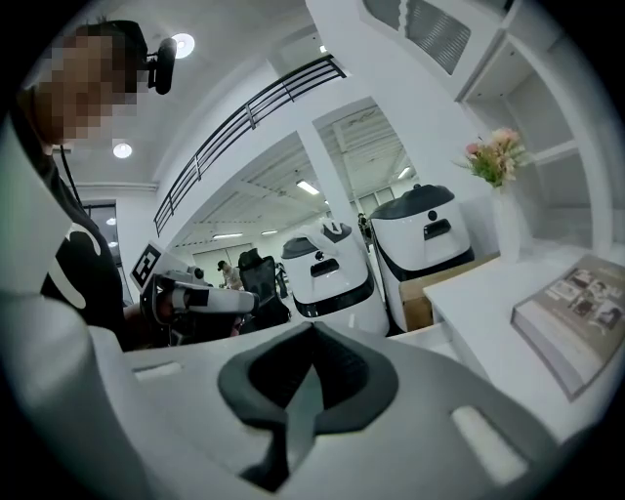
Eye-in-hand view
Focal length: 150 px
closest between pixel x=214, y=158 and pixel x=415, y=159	pixel x=415, y=159
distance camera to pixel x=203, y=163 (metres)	2.33
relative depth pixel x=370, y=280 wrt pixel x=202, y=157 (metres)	-1.46
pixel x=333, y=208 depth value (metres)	1.57
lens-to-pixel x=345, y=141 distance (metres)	2.46
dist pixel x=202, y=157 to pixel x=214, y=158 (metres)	0.52
